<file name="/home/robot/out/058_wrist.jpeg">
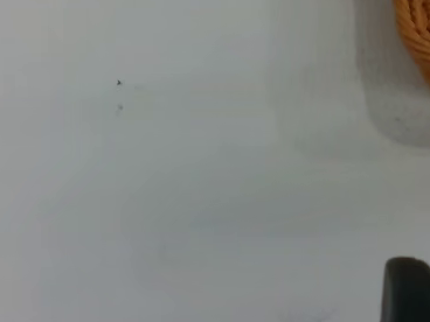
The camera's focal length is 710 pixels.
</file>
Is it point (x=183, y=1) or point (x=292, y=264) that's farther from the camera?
point (x=183, y=1)

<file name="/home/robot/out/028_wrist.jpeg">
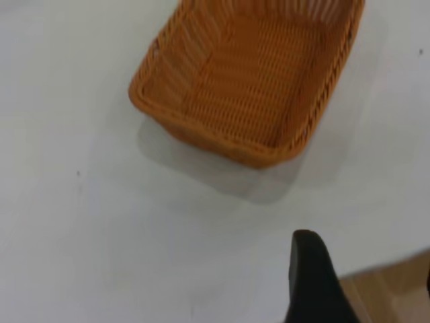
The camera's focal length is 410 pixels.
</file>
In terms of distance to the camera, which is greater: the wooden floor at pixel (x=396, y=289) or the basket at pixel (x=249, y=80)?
basket

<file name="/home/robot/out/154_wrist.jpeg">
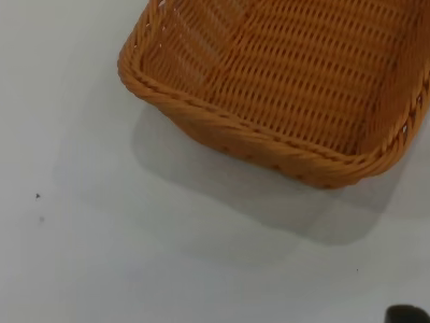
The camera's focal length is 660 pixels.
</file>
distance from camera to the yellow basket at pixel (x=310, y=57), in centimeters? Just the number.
54.1

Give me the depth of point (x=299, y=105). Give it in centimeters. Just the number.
51.8

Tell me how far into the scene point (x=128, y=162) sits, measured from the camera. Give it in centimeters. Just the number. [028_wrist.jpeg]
51.6

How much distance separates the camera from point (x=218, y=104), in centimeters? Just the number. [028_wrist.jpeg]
53.4

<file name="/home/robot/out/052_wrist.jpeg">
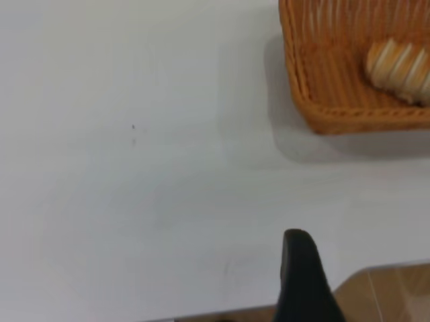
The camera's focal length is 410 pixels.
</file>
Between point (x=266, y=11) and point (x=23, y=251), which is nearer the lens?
point (x=23, y=251)

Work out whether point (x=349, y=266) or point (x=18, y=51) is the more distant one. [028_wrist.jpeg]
point (x=18, y=51)

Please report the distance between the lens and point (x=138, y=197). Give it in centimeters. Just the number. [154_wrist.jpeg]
50.8

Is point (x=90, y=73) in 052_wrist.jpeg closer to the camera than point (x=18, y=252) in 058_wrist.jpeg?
Nope

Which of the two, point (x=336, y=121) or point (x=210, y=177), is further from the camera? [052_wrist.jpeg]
point (x=210, y=177)

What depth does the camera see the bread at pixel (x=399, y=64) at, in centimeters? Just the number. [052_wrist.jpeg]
47.6

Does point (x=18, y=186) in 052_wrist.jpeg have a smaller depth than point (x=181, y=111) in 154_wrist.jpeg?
Nope

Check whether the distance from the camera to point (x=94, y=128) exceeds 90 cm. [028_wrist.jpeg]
Nope

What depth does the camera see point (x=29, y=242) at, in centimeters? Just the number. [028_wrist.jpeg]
47.1

